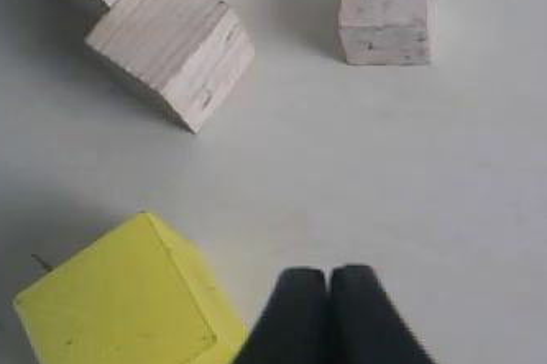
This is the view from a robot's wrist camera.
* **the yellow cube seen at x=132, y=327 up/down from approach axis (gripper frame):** Down: 0.108 meters.
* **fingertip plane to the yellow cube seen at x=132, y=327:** 0.150 meters.
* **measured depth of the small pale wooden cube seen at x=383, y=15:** 0.353 meters.
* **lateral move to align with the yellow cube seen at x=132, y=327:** Left: 0.068 meters.
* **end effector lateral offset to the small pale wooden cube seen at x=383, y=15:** Right: 0.030 meters.
